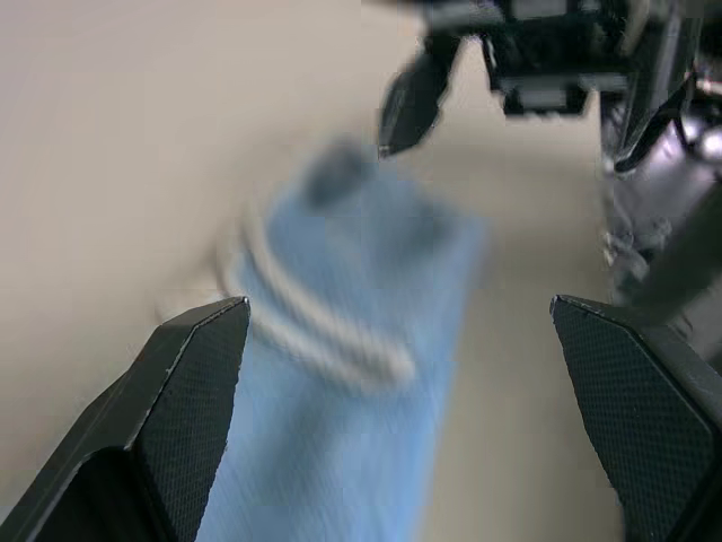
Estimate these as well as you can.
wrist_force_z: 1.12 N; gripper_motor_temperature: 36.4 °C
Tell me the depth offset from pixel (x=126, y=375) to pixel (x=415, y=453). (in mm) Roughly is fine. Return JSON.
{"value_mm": 107}
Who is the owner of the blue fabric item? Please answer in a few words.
Cannot be determined from the photo.
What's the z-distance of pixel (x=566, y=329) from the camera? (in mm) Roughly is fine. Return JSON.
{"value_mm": 94}
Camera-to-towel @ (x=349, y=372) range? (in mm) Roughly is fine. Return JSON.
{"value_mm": 192}
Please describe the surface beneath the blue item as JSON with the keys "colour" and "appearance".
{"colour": "beige", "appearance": "plain"}
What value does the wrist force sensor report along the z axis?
The wrist force sensor reports 1.12 N along the z axis.
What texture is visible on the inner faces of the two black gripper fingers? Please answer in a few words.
A fine grid-like texture.
